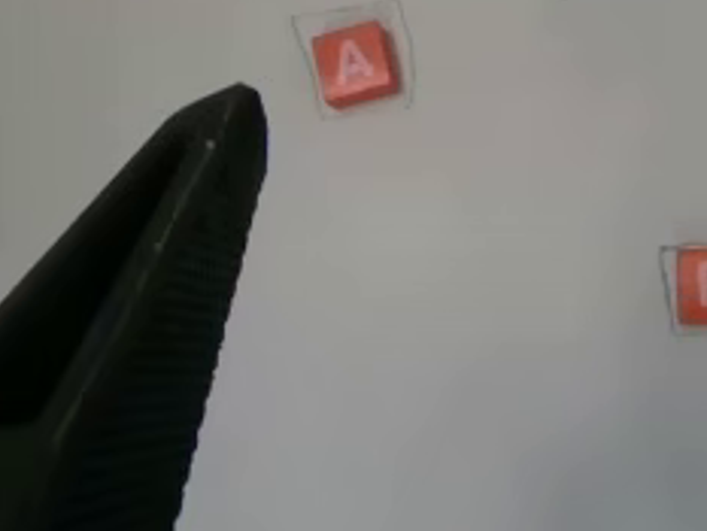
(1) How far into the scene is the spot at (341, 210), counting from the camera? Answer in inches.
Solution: I'd estimate 16.9 inches.
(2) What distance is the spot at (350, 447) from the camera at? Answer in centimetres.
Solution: Its depth is about 42.2 centimetres.
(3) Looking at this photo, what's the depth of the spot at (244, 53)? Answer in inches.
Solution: It's 17.5 inches away.
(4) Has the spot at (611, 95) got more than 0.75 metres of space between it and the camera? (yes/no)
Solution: No
